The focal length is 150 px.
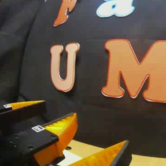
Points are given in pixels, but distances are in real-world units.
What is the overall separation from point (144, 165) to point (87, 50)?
0.756m

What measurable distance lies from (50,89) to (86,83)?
34.1 cm

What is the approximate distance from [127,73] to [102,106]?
24.3 centimetres

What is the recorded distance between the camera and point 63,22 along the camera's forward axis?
1.016 meters

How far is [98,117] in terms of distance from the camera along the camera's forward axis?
0.791 m

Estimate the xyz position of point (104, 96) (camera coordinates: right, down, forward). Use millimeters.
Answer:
(112, 78, 754)

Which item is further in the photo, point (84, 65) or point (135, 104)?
point (84, 65)

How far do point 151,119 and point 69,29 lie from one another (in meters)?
0.816

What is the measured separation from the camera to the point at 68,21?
0.980 metres

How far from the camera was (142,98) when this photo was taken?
624 mm

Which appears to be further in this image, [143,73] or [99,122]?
[99,122]

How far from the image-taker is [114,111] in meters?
0.724

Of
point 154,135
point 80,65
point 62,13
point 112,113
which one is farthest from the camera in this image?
point 62,13

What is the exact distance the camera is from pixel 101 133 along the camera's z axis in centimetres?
79.5

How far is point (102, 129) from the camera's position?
2.585 feet

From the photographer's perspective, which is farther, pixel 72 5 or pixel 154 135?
pixel 72 5

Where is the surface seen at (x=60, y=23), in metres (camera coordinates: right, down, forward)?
(-0.219, -0.482, 1.034)

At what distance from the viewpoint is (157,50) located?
574 millimetres

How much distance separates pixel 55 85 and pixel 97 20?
1.738 ft

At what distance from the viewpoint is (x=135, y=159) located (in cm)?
65.7

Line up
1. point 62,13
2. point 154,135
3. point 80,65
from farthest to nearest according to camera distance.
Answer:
point 62,13 → point 80,65 → point 154,135

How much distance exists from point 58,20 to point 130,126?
987 mm

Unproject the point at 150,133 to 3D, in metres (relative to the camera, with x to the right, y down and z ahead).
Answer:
(0.300, 0.281, 0.614)
